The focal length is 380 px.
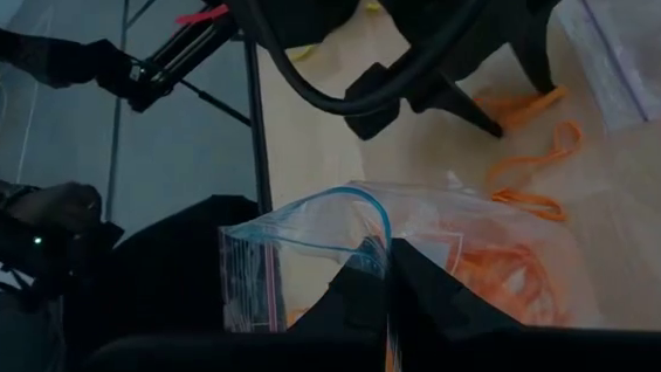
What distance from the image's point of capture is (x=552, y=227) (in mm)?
246

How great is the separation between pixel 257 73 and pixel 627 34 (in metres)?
0.384

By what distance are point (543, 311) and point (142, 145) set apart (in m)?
2.390

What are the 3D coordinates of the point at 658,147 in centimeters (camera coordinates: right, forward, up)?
(20.1, 22.2, 2.3)

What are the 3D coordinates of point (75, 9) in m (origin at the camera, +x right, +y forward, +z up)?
(-2.323, 3.506, 1.606)

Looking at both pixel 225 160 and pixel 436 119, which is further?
pixel 225 160

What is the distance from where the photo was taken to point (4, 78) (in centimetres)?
409.4

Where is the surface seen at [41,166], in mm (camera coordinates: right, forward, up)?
(-2386, 3181, 159)

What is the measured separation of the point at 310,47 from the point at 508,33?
288mm

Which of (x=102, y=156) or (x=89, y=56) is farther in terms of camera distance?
(x=102, y=156)

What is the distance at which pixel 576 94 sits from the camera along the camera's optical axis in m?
0.257

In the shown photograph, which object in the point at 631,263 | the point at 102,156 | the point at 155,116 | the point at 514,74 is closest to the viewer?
the point at 631,263

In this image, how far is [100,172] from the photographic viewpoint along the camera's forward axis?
2512 millimetres

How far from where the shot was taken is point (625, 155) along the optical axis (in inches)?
9.12

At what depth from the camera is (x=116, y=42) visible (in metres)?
2.800

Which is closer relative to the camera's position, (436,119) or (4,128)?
(436,119)

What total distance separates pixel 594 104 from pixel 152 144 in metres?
2.275

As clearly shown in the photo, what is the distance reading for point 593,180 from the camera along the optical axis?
0.239 metres

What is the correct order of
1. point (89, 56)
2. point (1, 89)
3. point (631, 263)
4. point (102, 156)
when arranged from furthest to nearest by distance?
1. point (1, 89)
2. point (102, 156)
3. point (89, 56)
4. point (631, 263)

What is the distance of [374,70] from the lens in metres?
0.261

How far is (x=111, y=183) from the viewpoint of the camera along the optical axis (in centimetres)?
237.5

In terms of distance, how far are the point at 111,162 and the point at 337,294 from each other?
2761 millimetres

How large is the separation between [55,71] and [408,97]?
0.531 meters
